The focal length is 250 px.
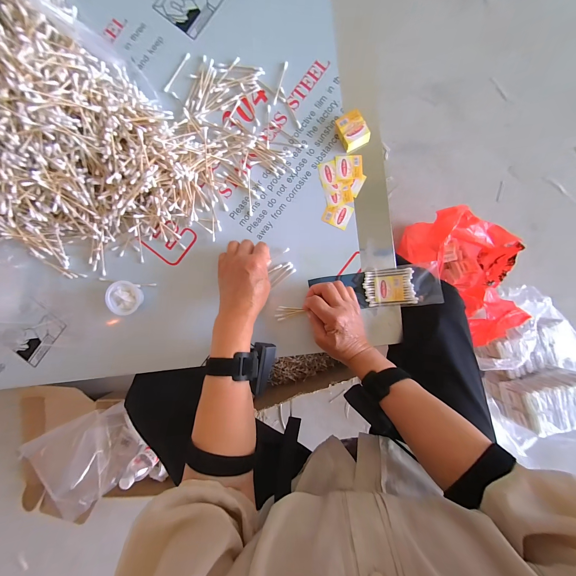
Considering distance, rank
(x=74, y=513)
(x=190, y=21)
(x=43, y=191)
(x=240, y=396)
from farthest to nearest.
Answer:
(x=74, y=513) → (x=190, y=21) → (x=43, y=191) → (x=240, y=396)

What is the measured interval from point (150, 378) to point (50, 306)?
0.21m

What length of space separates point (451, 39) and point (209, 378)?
1.31 metres

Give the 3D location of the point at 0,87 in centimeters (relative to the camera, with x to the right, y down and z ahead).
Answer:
(-33.0, -22.9, 28.5)

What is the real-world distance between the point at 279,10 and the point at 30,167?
1.525 ft

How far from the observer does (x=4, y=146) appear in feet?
1.02

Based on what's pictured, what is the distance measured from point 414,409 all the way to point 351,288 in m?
0.18

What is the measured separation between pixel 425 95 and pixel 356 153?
721 millimetres

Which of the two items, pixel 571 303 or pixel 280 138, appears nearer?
pixel 280 138

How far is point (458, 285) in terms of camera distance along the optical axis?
77.9 cm

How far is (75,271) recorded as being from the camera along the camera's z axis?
42.2 centimetres

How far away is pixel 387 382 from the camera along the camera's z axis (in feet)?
1.09

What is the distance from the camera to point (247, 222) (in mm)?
419

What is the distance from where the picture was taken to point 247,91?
410mm

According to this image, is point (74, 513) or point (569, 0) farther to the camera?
point (569, 0)

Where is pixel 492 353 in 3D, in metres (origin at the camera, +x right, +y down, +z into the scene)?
(0.596, 0.190, 0.724)

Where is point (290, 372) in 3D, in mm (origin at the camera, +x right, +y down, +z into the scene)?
(8, 275, 812)

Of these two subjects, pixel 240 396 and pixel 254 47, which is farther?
pixel 254 47

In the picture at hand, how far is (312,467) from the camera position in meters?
0.34

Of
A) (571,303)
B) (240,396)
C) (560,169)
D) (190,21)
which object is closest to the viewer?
(240,396)

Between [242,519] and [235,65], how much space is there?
608mm

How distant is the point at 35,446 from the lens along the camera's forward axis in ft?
2.53

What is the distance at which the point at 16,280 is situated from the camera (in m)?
0.41
